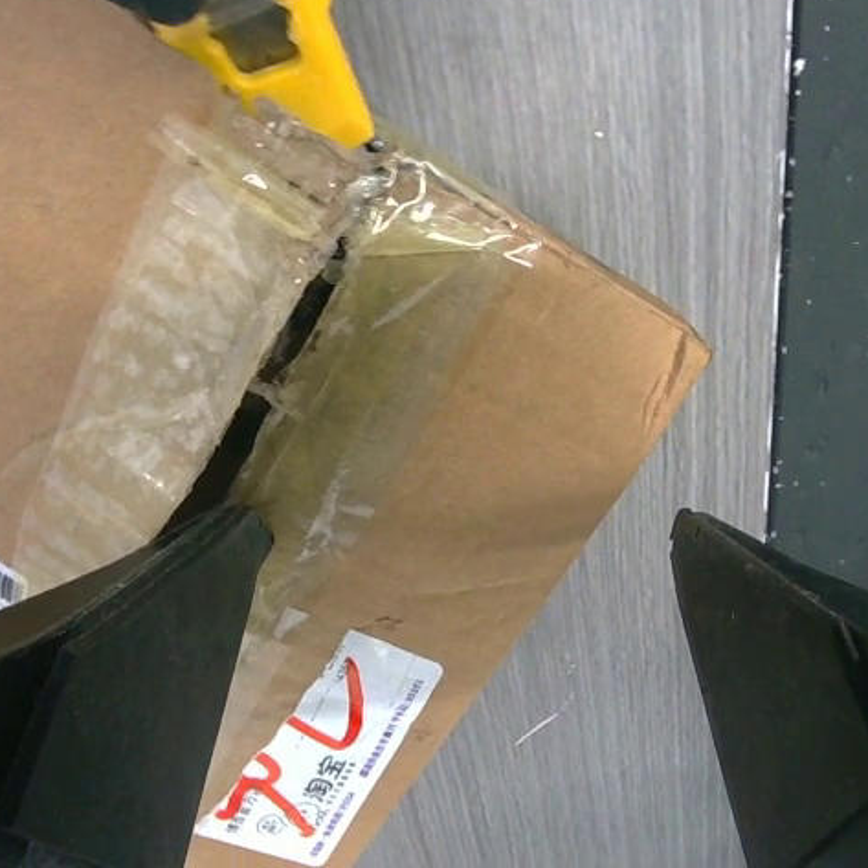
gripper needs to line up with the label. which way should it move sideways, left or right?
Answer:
left
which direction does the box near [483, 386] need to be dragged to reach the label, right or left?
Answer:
left
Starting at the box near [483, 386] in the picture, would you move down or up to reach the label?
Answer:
down
